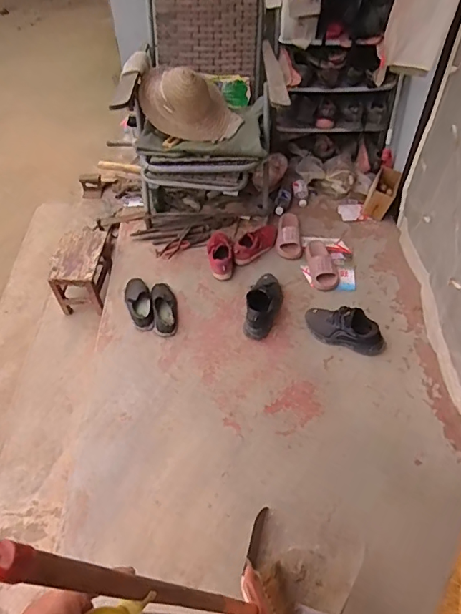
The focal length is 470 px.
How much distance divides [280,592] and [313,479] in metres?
0.454

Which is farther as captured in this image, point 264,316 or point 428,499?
point 264,316

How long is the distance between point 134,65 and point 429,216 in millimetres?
1221

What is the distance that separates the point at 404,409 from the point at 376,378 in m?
0.135

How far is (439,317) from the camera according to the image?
1.603 metres

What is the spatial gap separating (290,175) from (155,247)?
2.296ft

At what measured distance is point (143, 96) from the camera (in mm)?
1766

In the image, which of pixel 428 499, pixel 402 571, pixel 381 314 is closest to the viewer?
pixel 402 571

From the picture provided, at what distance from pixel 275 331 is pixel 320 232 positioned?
1.909 feet

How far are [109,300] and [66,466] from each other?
0.596 m

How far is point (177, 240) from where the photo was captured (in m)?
1.955

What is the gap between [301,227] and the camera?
2.064 metres

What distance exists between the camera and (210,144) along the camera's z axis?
1.770 metres

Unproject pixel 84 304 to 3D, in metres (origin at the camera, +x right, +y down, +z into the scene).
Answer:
(-0.595, -0.010, 1.928)

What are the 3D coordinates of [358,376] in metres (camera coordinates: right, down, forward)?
(0.427, 0.229, 1.568)

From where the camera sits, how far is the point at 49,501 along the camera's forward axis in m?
1.484

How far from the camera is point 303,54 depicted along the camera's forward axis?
185.1 cm

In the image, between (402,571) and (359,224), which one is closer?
(402,571)

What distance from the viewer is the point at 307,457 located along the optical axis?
1.390m

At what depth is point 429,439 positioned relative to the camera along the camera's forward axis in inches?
55.16

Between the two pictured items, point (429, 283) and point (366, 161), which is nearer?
point (429, 283)

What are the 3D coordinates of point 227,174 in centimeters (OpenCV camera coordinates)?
(-0.9, -49.5, 177.2)

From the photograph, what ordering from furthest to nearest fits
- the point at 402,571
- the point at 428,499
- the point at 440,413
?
1. the point at 440,413
2. the point at 428,499
3. the point at 402,571
